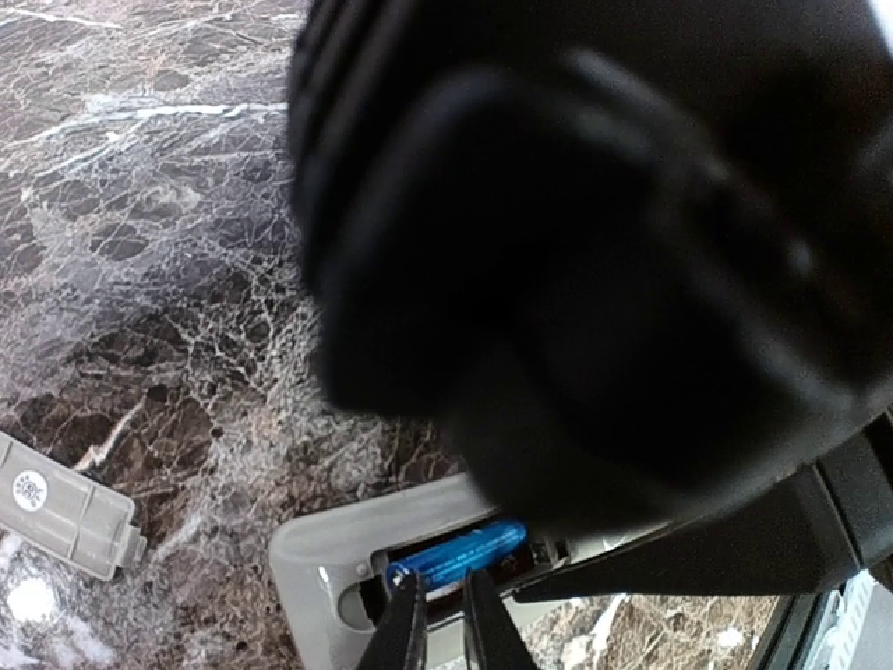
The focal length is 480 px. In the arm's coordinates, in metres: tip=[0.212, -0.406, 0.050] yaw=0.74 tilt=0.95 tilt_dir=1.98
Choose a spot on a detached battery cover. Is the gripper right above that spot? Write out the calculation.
Detached battery cover: at (73, 517)
Where the gripper would land: (424, 588)
Offset right in the picture ~ -0.090 m
Offset up in the picture ~ 0.008 m
Picture right, in the arm's axes = (cos(yaw), sin(yaw)) = (cos(0.74), sin(0.74)) = (0.738, 0.674)
Picture up, in the arm's axes = (-sin(yaw), cos(yaw)) = (-0.674, 0.738)
Move = offset right * picture right + offset up * picture up = -0.090 * (0.738, 0.674) + 0.008 * (-0.674, 0.738) = (-0.072, -0.055) m
Target = tip + move = (0.212, -0.406) + (-0.072, -0.055) = (0.140, -0.461) m
Distance to move = sqrt((-0.072)**2 + (-0.055)**2) = 0.091 m
Lined up (within 0.02 m)? 0.091 >= 0.02, so no
